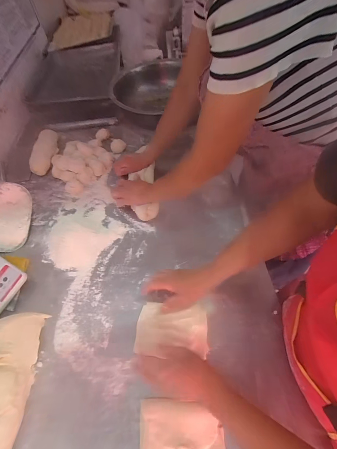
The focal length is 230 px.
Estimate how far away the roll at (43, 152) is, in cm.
82.2
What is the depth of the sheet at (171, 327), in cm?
47.2
